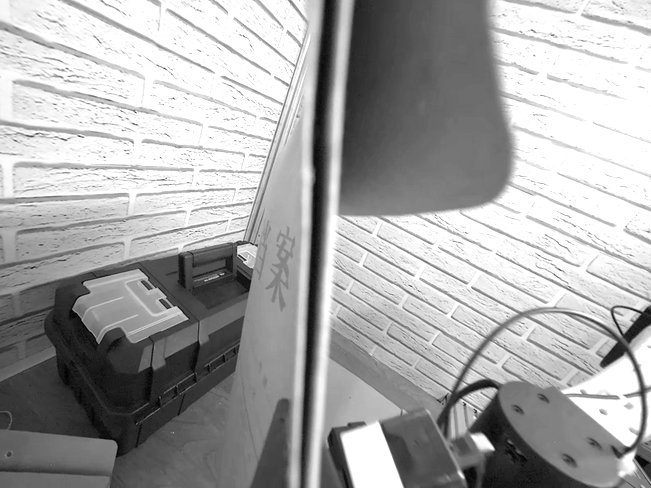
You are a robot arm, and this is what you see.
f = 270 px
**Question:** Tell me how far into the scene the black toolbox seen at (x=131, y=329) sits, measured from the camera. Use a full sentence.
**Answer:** Relative to the camera, the black toolbox seen at (x=131, y=329) sits at a depth of 31.8 cm.

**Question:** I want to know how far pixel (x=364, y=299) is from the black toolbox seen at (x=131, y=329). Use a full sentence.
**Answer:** The segment joining pixel (x=364, y=299) and the black toolbox seen at (x=131, y=329) has a length of 62.1 cm.

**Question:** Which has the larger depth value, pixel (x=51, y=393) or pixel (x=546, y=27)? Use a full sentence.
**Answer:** Between pixel (x=51, y=393) and pixel (x=546, y=27), the one lying at greater depth is pixel (x=546, y=27).

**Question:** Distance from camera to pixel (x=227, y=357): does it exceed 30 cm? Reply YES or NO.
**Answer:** YES

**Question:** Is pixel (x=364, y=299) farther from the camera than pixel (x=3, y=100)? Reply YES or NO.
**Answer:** YES

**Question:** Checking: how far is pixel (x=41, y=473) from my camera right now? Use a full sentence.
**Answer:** Pixel (x=41, y=473) has a depth from the camera of 27.7 cm.

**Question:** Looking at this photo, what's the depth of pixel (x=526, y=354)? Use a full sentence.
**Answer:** The scene depth at pixel (x=526, y=354) is 71.4 cm.

